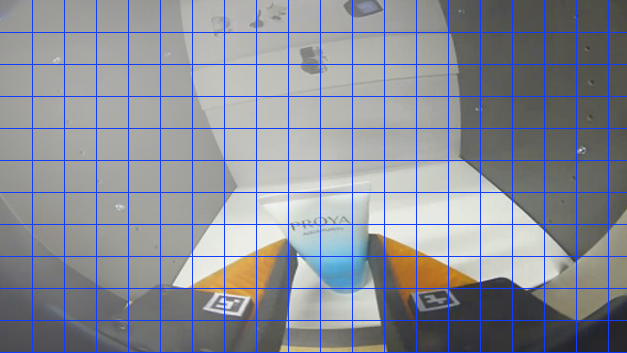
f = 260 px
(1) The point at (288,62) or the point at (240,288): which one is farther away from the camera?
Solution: point at (288,62)
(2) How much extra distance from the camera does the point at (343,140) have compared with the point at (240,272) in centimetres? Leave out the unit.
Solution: 28.6
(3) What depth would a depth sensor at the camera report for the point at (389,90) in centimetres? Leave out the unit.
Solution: 34.5
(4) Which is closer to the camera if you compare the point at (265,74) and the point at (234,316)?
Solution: point at (234,316)
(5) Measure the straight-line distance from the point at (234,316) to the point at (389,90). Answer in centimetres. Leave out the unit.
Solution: 36.2
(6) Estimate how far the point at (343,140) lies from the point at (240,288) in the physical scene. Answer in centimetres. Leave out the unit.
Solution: 33.2
